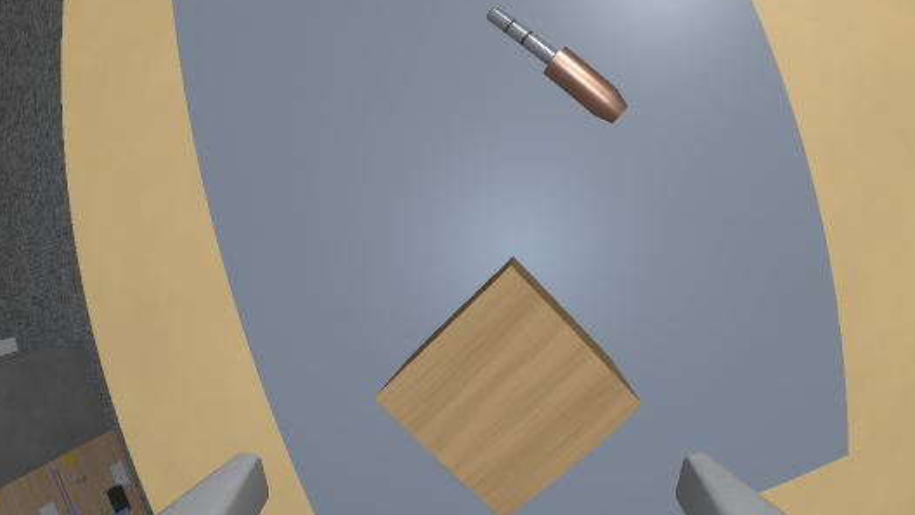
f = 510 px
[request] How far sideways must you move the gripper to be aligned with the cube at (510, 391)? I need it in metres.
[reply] Right 0.010 metres
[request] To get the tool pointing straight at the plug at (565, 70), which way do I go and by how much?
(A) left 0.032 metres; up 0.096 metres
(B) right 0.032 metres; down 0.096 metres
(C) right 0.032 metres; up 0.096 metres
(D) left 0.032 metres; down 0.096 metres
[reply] C
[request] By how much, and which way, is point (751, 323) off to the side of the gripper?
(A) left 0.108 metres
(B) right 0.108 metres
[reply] B
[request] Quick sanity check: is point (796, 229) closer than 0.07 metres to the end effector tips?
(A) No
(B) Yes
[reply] A
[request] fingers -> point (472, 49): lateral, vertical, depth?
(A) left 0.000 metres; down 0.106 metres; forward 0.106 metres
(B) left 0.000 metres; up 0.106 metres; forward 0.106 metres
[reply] B
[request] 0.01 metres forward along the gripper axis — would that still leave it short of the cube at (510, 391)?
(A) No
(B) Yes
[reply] B
